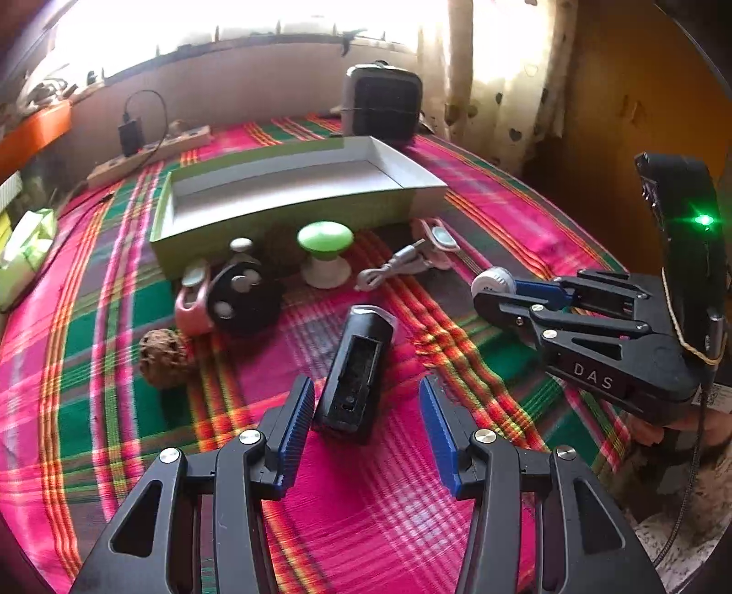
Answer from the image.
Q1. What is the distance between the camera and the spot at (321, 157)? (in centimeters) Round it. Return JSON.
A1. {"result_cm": 30}

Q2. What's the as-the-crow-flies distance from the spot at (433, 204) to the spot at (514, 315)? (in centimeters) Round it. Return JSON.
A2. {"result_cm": 14}

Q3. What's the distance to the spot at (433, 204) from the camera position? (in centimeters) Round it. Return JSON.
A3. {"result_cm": 24}

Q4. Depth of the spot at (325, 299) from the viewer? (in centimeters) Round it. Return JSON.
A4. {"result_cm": 17}

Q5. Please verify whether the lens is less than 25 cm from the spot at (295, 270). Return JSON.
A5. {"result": true}

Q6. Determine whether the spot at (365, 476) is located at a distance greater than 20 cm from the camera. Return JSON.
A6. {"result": false}

